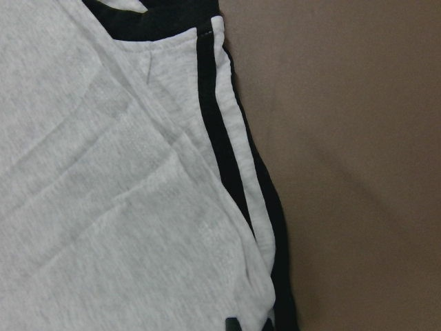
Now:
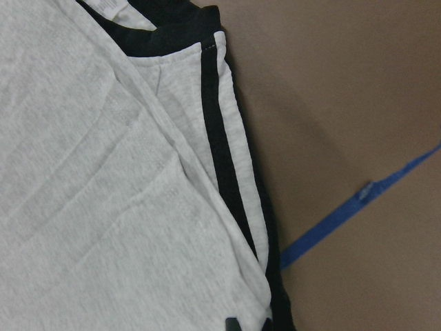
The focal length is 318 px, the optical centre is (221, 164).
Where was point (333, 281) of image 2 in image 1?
out of view
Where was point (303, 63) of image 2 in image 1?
out of view
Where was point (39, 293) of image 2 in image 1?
out of view
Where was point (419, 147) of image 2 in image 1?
out of view
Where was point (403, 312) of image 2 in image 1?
out of view
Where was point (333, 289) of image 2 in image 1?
out of view
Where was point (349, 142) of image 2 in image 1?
out of view
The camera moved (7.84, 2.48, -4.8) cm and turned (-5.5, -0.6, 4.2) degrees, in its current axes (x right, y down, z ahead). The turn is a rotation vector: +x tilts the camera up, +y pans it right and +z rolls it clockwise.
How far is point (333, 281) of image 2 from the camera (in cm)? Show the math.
Same point in image 1: out of view, so can't triangulate
Estimated depth ≈ 20.1 cm
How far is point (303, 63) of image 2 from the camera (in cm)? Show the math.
Same point in image 1: out of view, so can't triangulate
Estimated depth ≈ 20.6 cm
